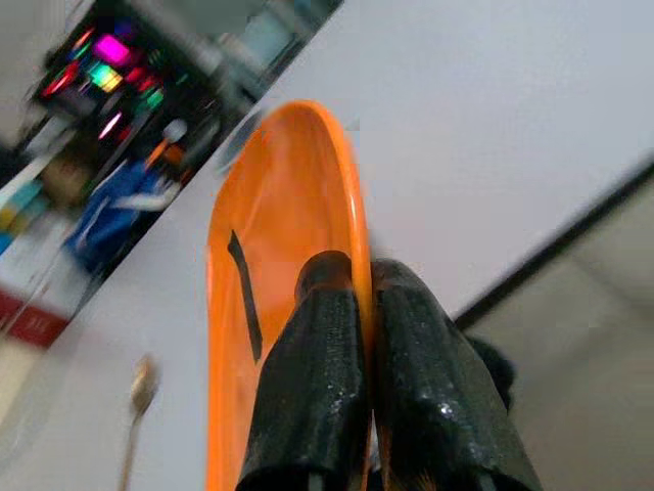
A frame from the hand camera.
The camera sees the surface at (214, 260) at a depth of 0.261 metres.
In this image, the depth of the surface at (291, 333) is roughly 0.067 metres.
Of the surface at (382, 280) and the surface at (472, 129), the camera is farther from the surface at (472, 129).
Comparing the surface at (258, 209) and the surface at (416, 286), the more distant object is the surface at (258, 209).
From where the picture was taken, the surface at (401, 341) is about 0.064 metres away.
